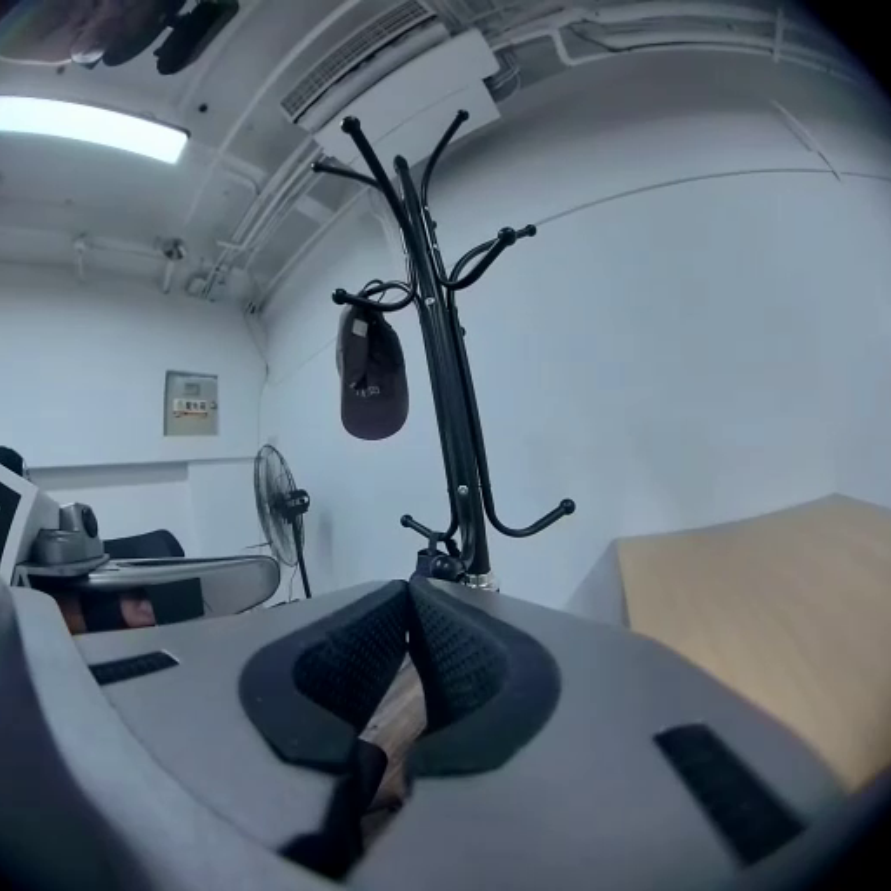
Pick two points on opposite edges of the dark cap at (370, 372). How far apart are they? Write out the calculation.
Physical size ≈ 13.1 cm
Opposite edges: (340, 374), (404, 370)
Size in pixels = √((404 − 340)² + (374 − 370)²) = 64 px
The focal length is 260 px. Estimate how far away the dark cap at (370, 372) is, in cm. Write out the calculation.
Depth = focal length × physical size / size in pixels = 260 × 13.1 / 64 = 53.2 cm
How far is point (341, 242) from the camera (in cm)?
173.7
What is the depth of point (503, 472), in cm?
112.9
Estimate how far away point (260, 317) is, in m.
2.493
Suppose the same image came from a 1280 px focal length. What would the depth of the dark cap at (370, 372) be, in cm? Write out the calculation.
Depth = focal length × physical size / size in pixels = 1280 × 13.1 / 64 = 262.0 cm
